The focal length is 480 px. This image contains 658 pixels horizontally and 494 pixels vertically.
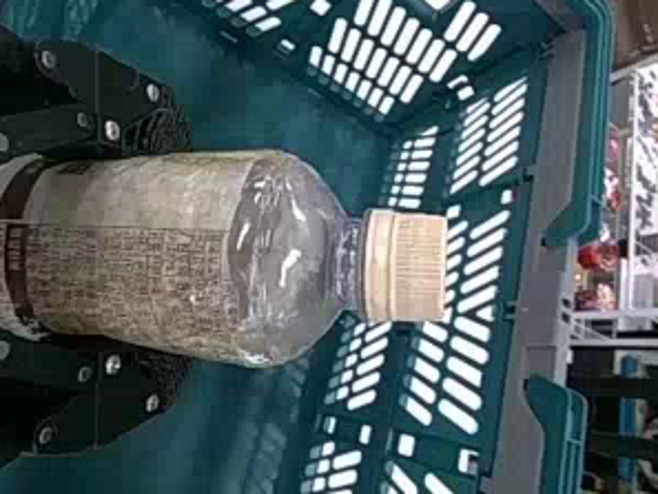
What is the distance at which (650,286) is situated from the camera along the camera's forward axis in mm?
1476

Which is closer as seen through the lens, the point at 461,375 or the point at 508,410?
the point at 508,410

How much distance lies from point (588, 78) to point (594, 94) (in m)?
0.015

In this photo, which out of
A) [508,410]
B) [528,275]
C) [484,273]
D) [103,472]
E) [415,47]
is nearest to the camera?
[508,410]

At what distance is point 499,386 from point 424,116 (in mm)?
285

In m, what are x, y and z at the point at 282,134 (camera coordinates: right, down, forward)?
(-0.042, -0.105, 0.452)

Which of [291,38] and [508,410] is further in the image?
[291,38]

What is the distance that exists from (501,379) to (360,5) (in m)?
0.293

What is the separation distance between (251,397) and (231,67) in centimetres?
28.6

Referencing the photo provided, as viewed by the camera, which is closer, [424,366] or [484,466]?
[484,466]

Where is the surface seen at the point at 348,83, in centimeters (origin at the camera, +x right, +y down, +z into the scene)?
(2.0, -15.5, 45.2)

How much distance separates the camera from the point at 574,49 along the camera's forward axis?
0.311 meters

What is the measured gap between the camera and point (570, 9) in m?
0.303

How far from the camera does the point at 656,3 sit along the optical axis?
1738mm

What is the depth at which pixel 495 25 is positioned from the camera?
0.346 meters

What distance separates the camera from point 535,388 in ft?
0.788

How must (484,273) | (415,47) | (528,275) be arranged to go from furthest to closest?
(415,47), (484,273), (528,275)

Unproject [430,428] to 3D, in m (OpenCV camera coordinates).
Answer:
(0.064, 0.113, 0.295)

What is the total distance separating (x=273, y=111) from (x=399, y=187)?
0.136m

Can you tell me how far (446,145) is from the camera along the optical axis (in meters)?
0.406

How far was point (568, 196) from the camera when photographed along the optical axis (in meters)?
0.270

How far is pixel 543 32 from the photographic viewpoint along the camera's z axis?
0.331m

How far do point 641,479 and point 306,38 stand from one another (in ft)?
6.733
